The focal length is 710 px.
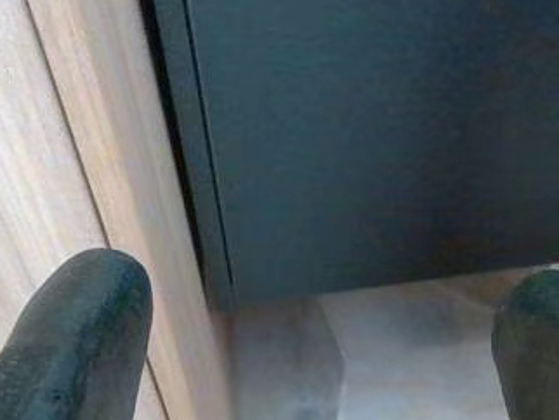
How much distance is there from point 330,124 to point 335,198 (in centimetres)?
6.3

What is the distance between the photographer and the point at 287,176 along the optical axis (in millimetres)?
491

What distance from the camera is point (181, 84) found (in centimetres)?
42.5

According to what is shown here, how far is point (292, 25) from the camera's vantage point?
420 mm

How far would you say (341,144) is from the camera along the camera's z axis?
18.83 inches

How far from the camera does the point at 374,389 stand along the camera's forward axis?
0.764 metres

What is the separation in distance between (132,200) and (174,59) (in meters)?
0.165

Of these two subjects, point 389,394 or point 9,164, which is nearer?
point 9,164

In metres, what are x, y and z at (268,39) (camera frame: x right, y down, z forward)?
(-0.007, -0.100, 0.423)

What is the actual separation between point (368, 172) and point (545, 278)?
1.323ft

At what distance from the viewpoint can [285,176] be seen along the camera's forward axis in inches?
19.32

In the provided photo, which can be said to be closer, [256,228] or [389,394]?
[256,228]

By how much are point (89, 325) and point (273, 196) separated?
0.423 meters

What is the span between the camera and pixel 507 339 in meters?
0.101

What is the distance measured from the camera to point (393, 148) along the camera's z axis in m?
0.486

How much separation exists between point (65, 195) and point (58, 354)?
207 millimetres

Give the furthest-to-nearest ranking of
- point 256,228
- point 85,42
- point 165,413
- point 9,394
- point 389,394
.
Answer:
point 389,394, point 256,228, point 165,413, point 85,42, point 9,394

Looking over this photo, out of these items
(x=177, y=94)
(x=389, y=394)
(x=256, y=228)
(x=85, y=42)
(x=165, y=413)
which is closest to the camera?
(x=85, y=42)

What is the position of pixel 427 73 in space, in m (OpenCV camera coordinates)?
(0.092, -0.085, 0.452)

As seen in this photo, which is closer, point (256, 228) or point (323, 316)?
point (256, 228)

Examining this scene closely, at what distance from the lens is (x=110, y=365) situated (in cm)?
8.0

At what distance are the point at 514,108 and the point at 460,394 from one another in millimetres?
383

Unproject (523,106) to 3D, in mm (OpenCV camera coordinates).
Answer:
(161, -68, 477)
